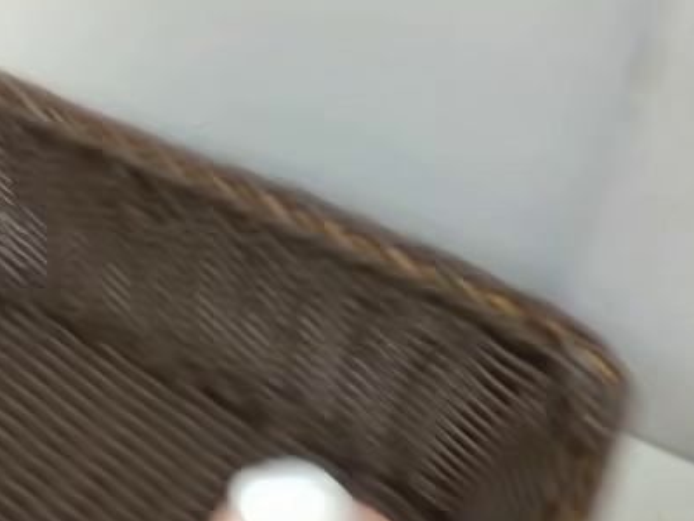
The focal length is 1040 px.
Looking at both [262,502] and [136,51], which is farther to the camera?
[136,51]

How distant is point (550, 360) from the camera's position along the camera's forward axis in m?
0.303

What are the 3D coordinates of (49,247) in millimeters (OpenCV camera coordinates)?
(-112, -5, 392)

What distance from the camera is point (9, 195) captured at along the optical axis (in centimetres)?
38.5

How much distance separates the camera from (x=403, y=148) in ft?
1.121

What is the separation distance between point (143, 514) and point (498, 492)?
0.129 m

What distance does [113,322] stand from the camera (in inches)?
15.61

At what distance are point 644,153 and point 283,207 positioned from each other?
0.108 meters

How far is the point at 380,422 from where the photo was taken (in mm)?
363

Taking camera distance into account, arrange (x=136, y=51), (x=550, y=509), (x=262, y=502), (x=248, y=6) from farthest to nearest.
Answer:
(x=136, y=51) → (x=248, y=6) → (x=550, y=509) → (x=262, y=502)

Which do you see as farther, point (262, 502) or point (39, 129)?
point (39, 129)

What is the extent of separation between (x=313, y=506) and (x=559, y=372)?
9.4 centimetres

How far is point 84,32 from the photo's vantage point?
389 mm

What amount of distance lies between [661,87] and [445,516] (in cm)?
16.5

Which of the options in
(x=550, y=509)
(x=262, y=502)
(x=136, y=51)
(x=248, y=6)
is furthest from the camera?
(x=136, y=51)

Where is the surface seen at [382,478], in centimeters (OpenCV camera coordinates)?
(1.3, 7.9, 37.4)

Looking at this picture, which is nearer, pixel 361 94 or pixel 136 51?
pixel 361 94

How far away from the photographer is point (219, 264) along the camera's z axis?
35.2 cm

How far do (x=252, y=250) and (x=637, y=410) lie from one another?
0.150 meters

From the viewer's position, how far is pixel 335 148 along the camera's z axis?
0.360m

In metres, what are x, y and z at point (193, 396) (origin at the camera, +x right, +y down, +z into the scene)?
(-0.058, 0.051, 0.391)

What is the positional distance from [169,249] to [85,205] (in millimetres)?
35

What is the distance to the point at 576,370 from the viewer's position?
297mm
